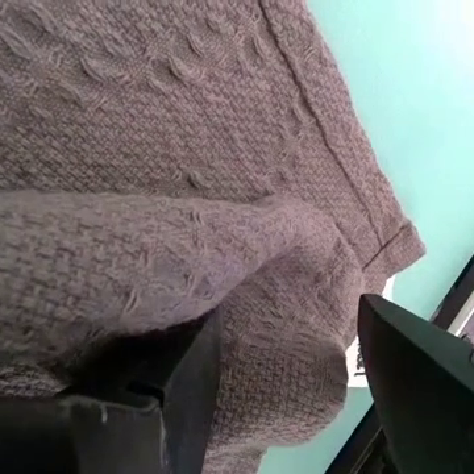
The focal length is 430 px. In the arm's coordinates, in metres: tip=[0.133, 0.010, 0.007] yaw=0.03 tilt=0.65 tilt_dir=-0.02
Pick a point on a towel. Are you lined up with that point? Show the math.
Towel: at (278, 257)
Spot straight below the gripper: (289, 311)
Gap right in the picture ~ -0.005 m
Gap up in the picture ~ 0.016 m
Picture right, in the arm's axes = (cos(yaw), sin(yaw)) = (cos(0.03), sin(0.03)) = (1.000, 0.030)
Picture up, in the arm's axes = (-sin(yaw), cos(yaw)) = (-0.030, 1.000)
Move = gap right * picture right + gap up * picture up = -0.005 * (1.000, 0.030) + 0.016 * (-0.030, 1.000) = (-0.005, 0.016) m
Goal = tip + move = (0.133, 0.010) + (-0.005, 0.016) = (0.128, 0.026) m
Distance to move = sqrt((-0.005)**2 + 0.016**2) = 0.017 m
Lined up (within 0.02 m)? 0.017 < 0.02, so yes
